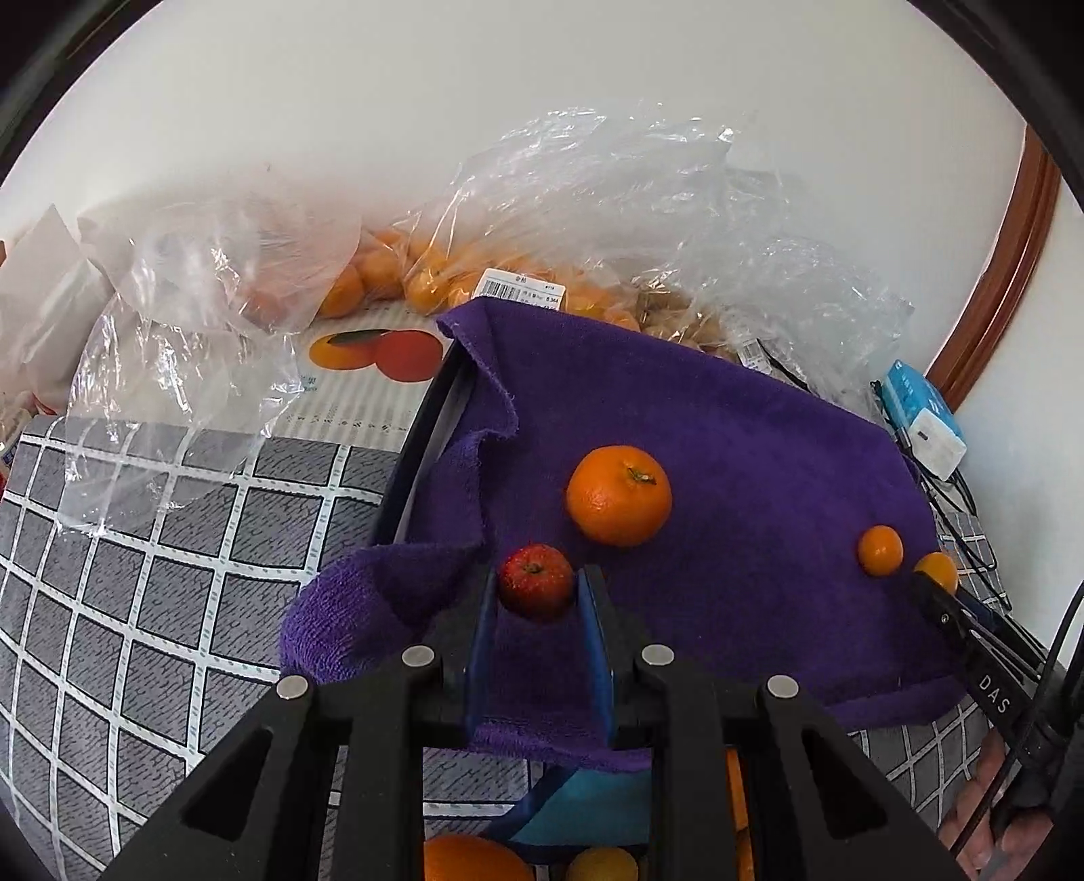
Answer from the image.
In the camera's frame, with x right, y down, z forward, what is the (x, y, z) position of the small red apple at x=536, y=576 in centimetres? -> (0.0, 2.9, 11.2)
